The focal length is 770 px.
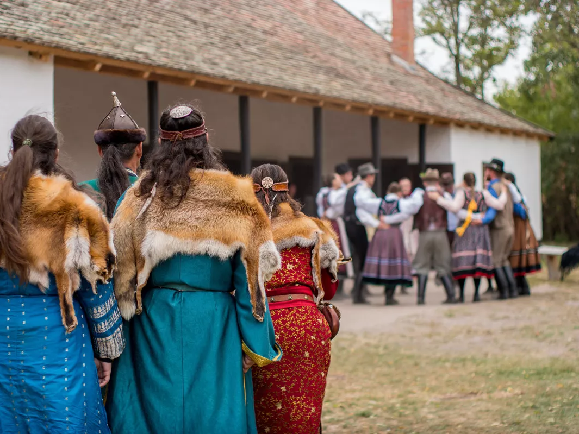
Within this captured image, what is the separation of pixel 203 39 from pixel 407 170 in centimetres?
663

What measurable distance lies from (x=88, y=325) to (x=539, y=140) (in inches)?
774

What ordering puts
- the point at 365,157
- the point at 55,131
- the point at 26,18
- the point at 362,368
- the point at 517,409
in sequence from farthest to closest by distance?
1. the point at 365,157
2. the point at 26,18
3. the point at 362,368
4. the point at 517,409
5. the point at 55,131

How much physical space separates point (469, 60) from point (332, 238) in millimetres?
31315

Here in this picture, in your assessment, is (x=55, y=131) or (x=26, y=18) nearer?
(x=55, y=131)

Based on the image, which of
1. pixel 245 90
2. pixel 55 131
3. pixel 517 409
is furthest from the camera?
pixel 245 90

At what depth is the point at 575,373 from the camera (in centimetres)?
621

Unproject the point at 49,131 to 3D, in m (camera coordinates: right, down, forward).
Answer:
(-0.89, -0.32, 2.87)

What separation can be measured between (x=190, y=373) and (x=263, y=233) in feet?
2.00

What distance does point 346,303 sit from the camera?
11201 millimetres

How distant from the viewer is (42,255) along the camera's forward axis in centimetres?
272

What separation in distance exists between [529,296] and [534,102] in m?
16.7

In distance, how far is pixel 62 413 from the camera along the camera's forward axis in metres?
2.72

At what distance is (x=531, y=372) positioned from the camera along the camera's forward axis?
6.33 metres

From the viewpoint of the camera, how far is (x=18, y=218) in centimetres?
273

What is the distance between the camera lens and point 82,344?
2.84 meters

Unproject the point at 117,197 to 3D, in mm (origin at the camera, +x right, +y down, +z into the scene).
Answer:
(-766, -87, 3422)

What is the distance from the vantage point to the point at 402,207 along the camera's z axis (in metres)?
10.5

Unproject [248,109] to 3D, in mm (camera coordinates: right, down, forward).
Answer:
(-669, -1735, 12463)

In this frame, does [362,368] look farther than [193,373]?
Yes

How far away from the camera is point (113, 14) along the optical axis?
1116 centimetres

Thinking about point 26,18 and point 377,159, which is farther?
point 377,159

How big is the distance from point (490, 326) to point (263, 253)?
6290mm
